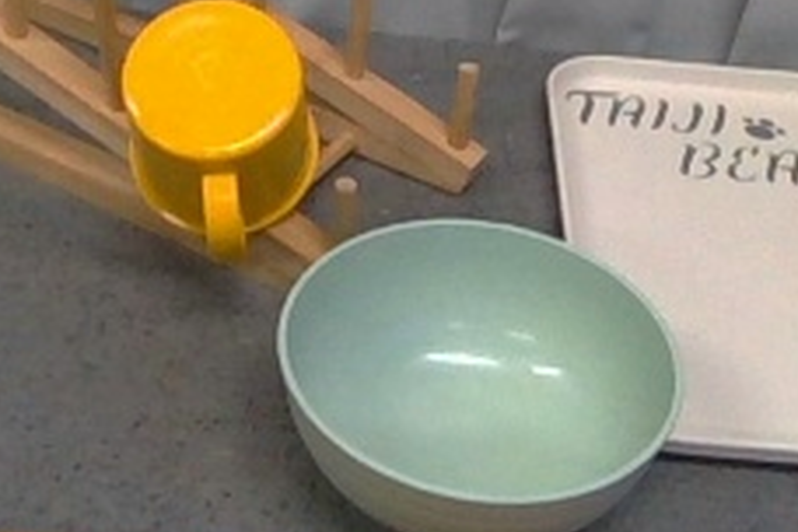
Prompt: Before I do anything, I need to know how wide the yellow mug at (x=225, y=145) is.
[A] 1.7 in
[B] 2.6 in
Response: B

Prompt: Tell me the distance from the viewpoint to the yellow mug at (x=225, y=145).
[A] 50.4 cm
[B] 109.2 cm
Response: A

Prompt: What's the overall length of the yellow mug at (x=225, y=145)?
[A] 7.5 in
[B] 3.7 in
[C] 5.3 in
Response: B

